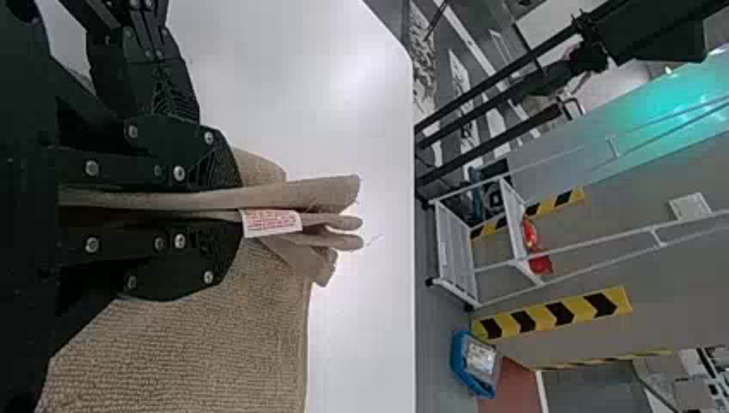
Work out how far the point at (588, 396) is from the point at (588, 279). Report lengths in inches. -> approx 84.9 in
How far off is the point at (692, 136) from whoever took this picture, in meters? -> Close to 1.827 m.
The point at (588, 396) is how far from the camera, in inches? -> 129.1 in, roughly.
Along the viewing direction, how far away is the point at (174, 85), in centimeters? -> 23.6 cm, roughly.
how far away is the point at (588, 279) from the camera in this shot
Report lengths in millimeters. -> Looks like 1821 mm.
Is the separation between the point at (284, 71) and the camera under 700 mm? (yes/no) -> Yes
